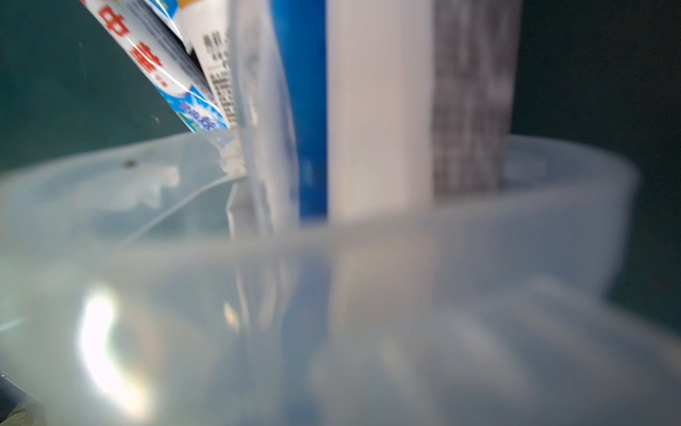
**Question:** closer to camera: pixel (408, 334) or pixel (100, 73)?
**Answer:** Pixel (408, 334) and pixel (100, 73) differ in depth, and the closer of them is pixel (408, 334).

**Question:** How far into the scene is pixel (621, 152), counting from the camera? Give it in millimetres.
**Answer:** From the viewpoint of this photo, pixel (621, 152) is 93 mm away.

**Question:** Distance of pixel (674, 172) from camera < 40 mm? Return a boolean.
**Answer:** false

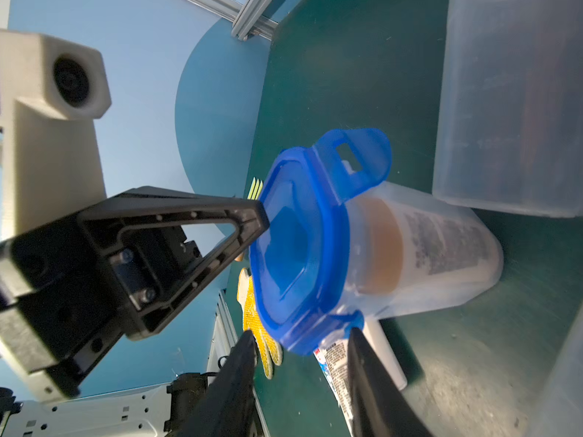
**Question:** closer to camera: pixel (185, 365) or pixel (300, 397)?
**Answer:** Pixel (185, 365) and pixel (300, 397) differ in depth, and the closer of them is pixel (300, 397).

**Question:** How far into the scene is pixel (276, 314), counting from the camera? Give it in millimetres.
**Answer:** From the viewpoint of this photo, pixel (276, 314) is 123 mm away.

**Question:** Distance of pixel (421, 408) from camera < 100 mm? Return a boolean.
**Answer:** false

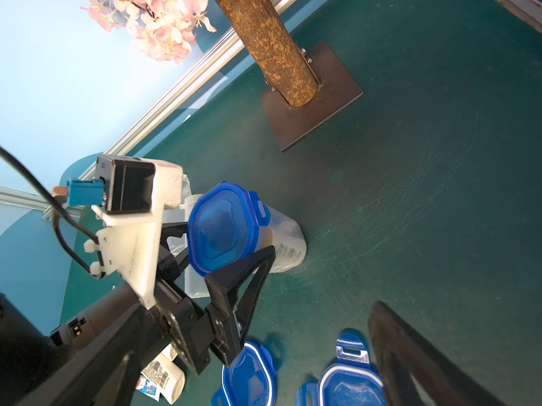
**Question:** closer to camera: pixel (293, 149) or the blue lid at (222, 225)?
**Answer:** Pixel (293, 149) and the blue lid at (222, 225) differ in depth, and the closer of them is the blue lid at (222, 225).

**Question:** How far into the scene is pixel (268, 381), counting from the camera? Give it in millimetres.
**Answer:** From the viewpoint of this photo, pixel (268, 381) is 297 mm away.

**Question:** Distance of pixel (350, 265) from camera < 500 mm? Return a boolean.
**Answer:** true

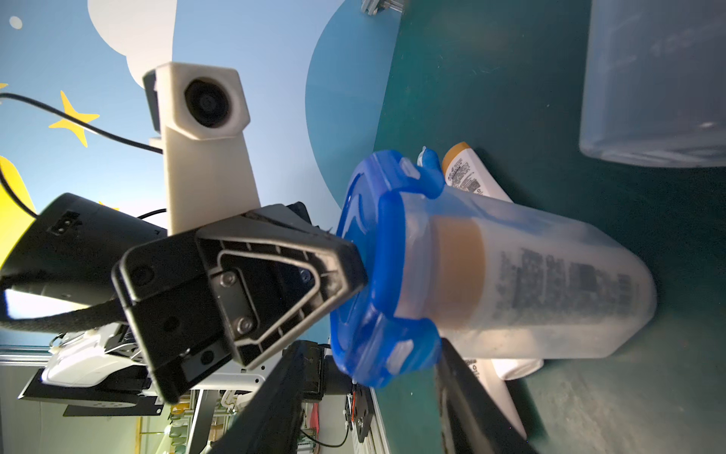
**Question:** closer to camera: the capped jar at (511, 342) or the blue lid at (393, 244)?
**Answer:** The capped jar at (511, 342) and the blue lid at (393, 244) differ in depth, and the closer of them is the blue lid.

**Question:** How far into the scene is pixel (309, 37), counting from the camera? Give it in millimetres.
**Answer:** From the viewpoint of this photo, pixel (309, 37) is 615 mm away.

**Question:** Distance of pixel (438, 249) from camera < 200 mm? Return a boolean.
**Answer:** true

